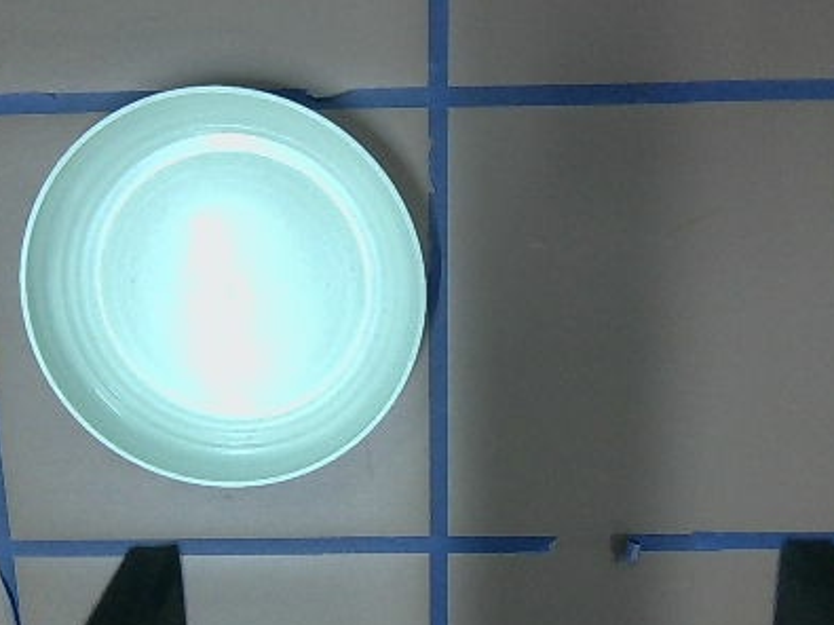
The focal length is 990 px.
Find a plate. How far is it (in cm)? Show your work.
Pixel: (224, 292)
Edge pixels: (22, 286), (425, 286)
Size in pixels = 425 - 22 = 403 px
Real size ≈ 19.5 cm
Distance = focal length × real size / size in pixels = 990 × 19.5 / 403 = 47.9 cm
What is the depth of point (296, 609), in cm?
54.2
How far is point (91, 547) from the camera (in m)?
0.54
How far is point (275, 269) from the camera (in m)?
0.49
